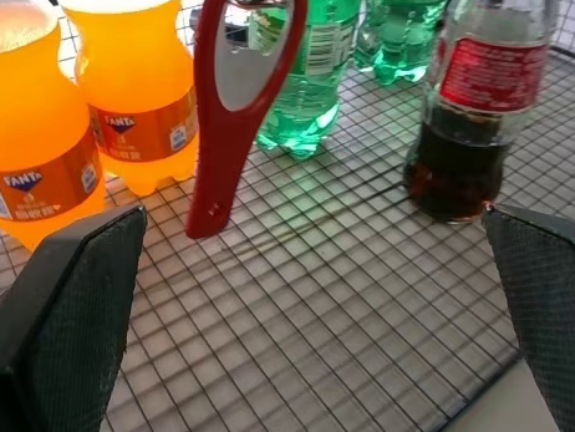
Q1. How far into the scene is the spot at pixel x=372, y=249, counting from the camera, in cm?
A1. 27.5cm from the camera.

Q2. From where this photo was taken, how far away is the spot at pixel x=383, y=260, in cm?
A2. Roughly 27.0cm from the viewpoint.

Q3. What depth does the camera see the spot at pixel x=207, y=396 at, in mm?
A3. Somewhere near 212mm.

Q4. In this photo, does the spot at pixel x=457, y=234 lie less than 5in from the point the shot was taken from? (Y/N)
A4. N

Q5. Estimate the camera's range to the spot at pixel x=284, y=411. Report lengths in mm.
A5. Roughly 209mm from the viewpoint.

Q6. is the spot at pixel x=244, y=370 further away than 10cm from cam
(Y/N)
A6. Y

